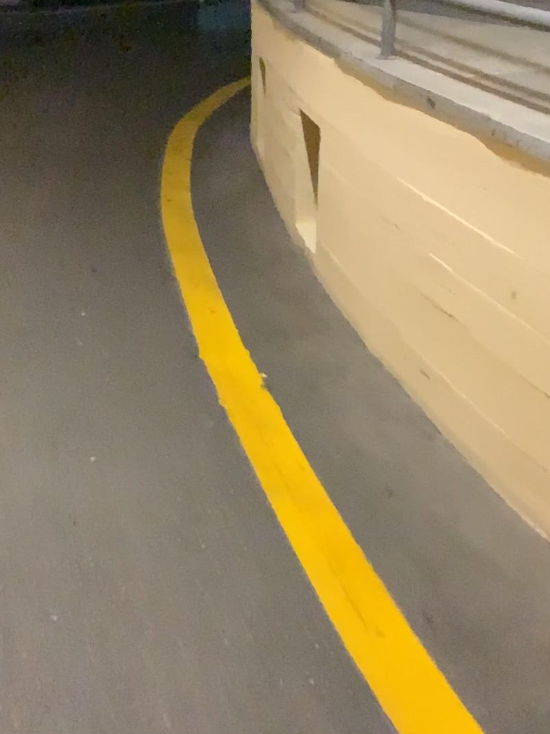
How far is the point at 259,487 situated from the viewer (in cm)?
283

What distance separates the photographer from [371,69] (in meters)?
3.38

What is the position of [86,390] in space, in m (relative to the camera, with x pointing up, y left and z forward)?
(-0.07, 0.58, 3.32)

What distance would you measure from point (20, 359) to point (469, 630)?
71.4 inches

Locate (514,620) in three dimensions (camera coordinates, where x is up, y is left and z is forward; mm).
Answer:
(-528, -499, 2340)

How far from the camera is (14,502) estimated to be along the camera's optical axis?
2.75 meters

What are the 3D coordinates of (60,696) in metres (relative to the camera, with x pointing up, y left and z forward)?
(-0.64, 0.42, 2.12)

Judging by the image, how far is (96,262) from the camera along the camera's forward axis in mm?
4358

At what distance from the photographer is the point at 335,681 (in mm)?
2175

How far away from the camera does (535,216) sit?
8.14ft

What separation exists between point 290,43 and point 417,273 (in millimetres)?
1728

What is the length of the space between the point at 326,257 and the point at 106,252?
0.97 m

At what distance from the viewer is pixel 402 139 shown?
126 inches

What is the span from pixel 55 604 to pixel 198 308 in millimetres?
1388

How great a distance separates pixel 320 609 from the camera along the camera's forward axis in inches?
93.8

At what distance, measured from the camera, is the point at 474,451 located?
9.49ft
